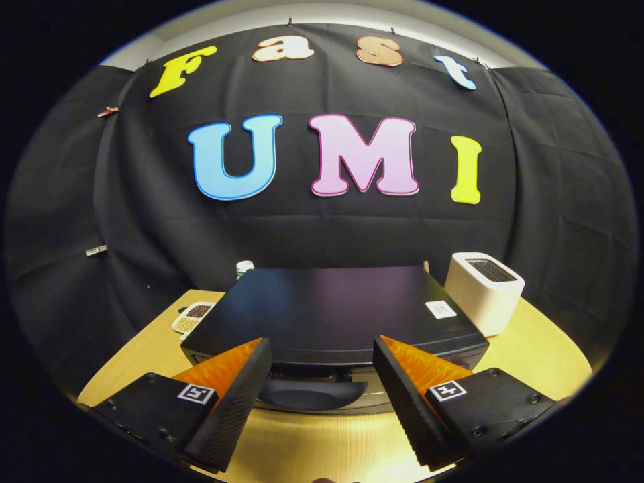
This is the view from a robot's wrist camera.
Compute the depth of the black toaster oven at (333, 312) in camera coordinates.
242 millimetres

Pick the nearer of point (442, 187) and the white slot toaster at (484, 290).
The white slot toaster at (484, 290)

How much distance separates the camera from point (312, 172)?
690 millimetres

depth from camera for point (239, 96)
592 millimetres

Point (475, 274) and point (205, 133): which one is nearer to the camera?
Point (475, 274)

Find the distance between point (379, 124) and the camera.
656 millimetres

